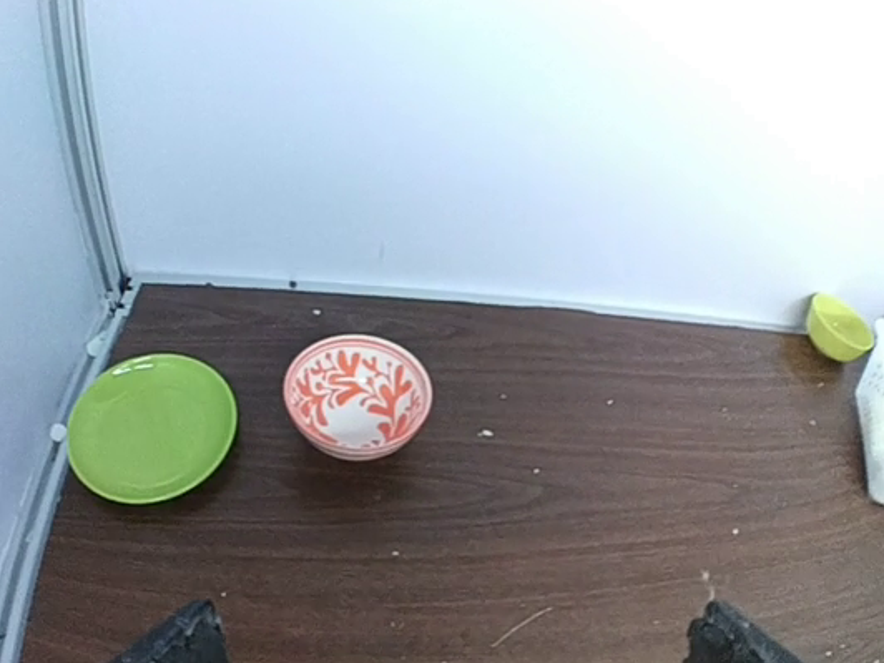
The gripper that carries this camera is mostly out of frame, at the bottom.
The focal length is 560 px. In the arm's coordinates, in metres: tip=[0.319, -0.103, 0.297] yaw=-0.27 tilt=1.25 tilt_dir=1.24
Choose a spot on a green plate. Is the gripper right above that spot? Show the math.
Green plate: pixel (152, 426)
Going straight down, the gripper lands: below the picture
Error right in the picture: about -0.218 m
Error up in the picture: about 0.232 m
Picture right, in the arm's axes = (cos(yaw), sin(yaw)) = (cos(-0.27), sin(-0.27)) = (0.964, -0.267)
Picture up, in the arm's axes = (-sin(yaw), cos(yaw)) = (0.267, 0.964)
Move = error right * picture right + error up * picture up = -0.218 * (0.964, -0.267) + 0.232 * (0.267, 0.964) = (-0.148, 0.282) m
Goal = tip + move = (0.319, -0.103) + (-0.148, 0.282) = (0.171, 0.179) m
Length of the move = sqrt((-0.148)^2 + 0.282^2) = 0.318 m
Lined up (within 0.02 m)? 0.318 >= 0.02, so no
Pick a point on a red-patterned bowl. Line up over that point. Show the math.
Red-patterned bowl: pixel (358, 396)
Going straight down, the gripper lands: below the picture
Error right in the picture: about -0.044 m
Error up in the picture: about 0.286 m
Picture right, in the arm's axes = (cos(yaw), sin(yaw)) = (cos(-0.27), sin(-0.27)) = (0.964, -0.267)
Picture up, in the arm's axes = (-sin(yaw), cos(yaw)) = (0.267, 0.964)
Move = error right * picture right + error up * picture up = -0.044 * (0.964, -0.267) + 0.286 * (0.267, 0.964) = (0.034, 0.287) m
Goal = tip + move = (0.319, -0.103) + (0.034, 0.287) = (0.353, 0.184) m
Length of the move = sqrt(0.034^2 + 0.287^2) = 0.289 m
Lined up before the move (within 0.02 m)? 0.289 >= 0.02, so no
